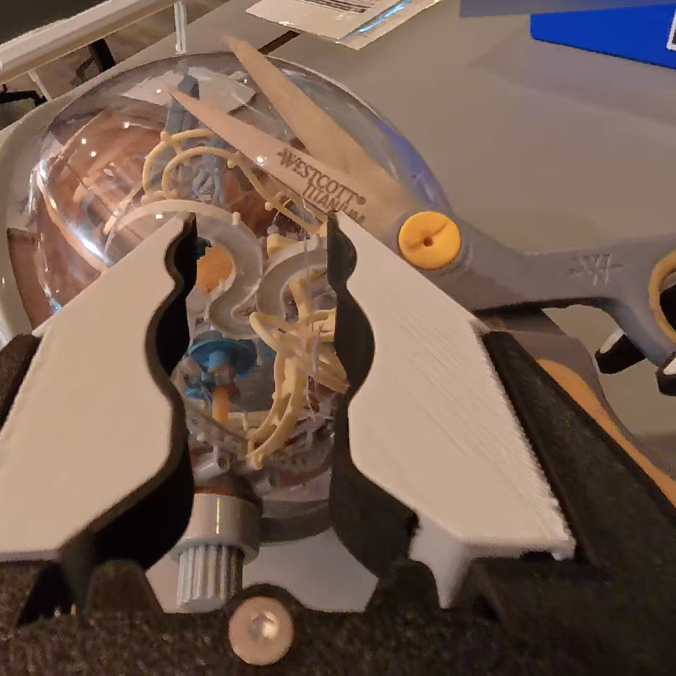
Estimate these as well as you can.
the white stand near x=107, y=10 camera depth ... 379 millimetres
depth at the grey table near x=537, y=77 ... 469 millimetres
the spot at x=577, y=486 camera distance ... 77 millimetres
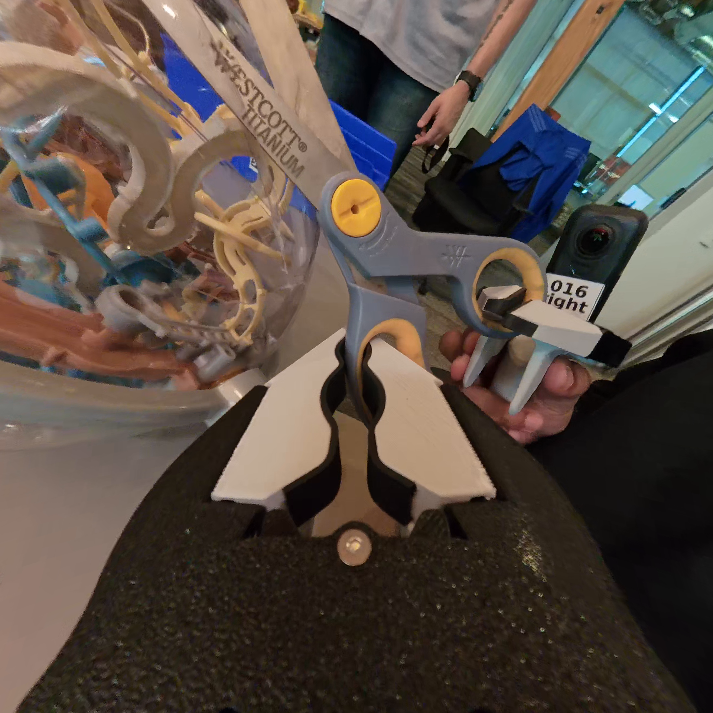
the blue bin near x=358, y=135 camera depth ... 534 millimetres
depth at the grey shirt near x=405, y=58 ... 783 millimetres
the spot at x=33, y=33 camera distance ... 72 millimetres
